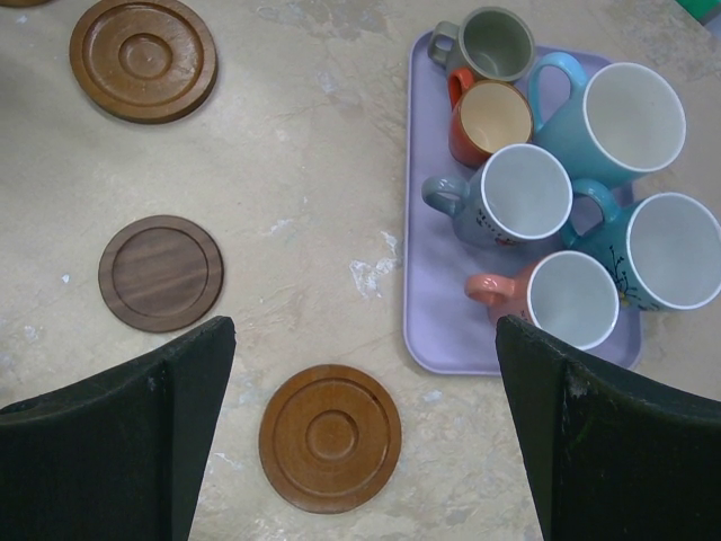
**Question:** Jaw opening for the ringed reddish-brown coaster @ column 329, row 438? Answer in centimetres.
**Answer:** roughly 10.7 centimeters

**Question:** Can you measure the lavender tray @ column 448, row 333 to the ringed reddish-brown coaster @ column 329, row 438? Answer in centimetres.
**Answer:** roughly 12.8 centimeters

